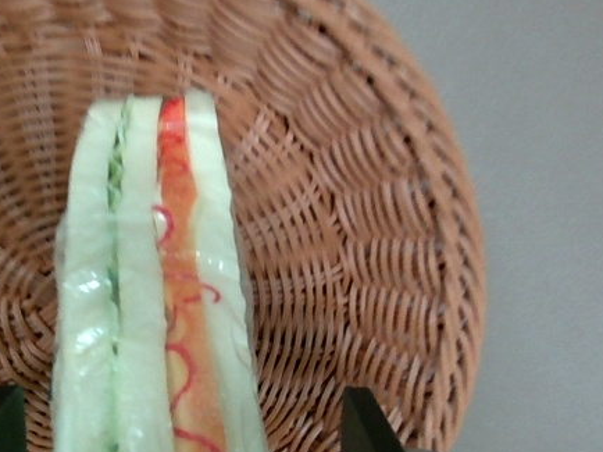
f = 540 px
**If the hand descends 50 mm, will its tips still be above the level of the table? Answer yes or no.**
Yes

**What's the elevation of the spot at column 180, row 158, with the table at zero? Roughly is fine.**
Approx. 46 mm

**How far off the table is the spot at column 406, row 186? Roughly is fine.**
Approx. 43 mm

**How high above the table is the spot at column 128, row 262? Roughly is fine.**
Approx. 77 mm

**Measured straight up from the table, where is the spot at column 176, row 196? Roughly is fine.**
Approx. 59 mm

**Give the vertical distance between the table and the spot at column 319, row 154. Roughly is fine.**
Approx. 15 mm

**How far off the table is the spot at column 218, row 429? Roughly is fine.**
Approx. 110 mm

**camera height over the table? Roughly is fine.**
Approx. 226 mm

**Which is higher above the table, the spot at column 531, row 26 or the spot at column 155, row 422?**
The spot at column 155, row 422

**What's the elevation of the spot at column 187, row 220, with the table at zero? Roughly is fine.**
Approx. 66 mm

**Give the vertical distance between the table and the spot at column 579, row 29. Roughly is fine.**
Approx. 0 mm

